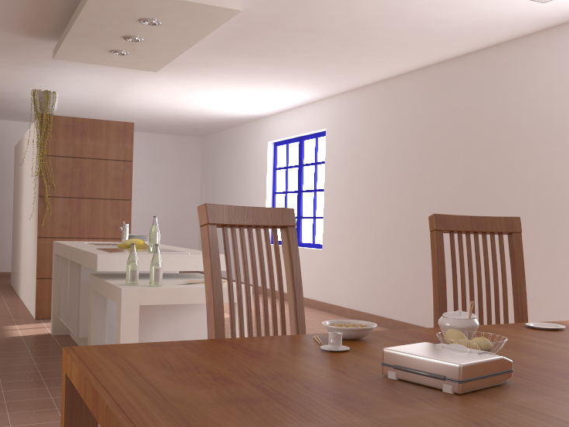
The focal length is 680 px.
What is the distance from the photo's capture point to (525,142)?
5.15m

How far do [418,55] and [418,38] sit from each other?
1.69 ft

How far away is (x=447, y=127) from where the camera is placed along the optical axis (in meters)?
6.02

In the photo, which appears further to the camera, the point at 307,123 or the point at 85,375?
the point at 307,123

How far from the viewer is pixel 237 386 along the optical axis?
1.15 m

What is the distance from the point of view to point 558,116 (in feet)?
16.0

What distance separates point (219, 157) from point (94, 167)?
15.1ft

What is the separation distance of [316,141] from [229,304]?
22.4 feet

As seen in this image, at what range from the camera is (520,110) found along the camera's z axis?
521 cm

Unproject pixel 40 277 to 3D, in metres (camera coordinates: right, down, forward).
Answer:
(-2.38, 0.63, 6.76)

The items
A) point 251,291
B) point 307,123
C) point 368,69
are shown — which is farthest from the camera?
point 307,123

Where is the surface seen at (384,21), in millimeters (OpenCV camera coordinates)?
(723, -1393, 4969)

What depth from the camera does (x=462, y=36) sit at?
17.3ft

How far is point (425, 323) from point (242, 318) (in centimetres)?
464

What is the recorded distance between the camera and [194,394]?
3.59 ft

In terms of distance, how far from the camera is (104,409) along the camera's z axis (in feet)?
3.39

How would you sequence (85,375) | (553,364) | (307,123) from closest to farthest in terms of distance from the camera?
(85,375), (553,364), (307,123)

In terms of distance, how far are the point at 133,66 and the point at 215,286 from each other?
4742 mm

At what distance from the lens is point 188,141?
12271 millimetres

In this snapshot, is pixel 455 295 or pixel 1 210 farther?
pixel 1 210

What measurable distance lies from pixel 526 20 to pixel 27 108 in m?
7.21

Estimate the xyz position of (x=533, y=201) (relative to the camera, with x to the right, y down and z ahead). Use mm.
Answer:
(1860, -93, 5059)
